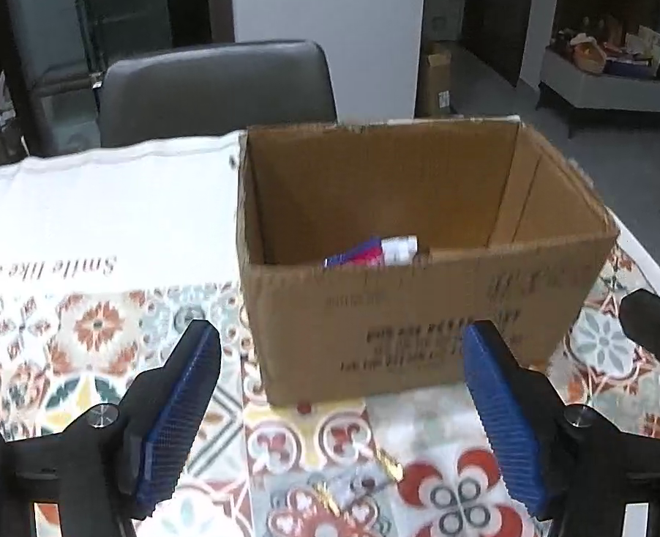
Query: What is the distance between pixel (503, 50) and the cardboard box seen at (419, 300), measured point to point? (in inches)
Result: 118.6
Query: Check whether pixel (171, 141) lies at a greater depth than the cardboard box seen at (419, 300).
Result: Yes
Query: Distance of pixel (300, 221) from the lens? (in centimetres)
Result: 37.7
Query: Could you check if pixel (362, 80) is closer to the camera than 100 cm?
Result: No
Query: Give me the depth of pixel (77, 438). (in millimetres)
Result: 72
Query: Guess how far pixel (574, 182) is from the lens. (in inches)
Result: 11.1
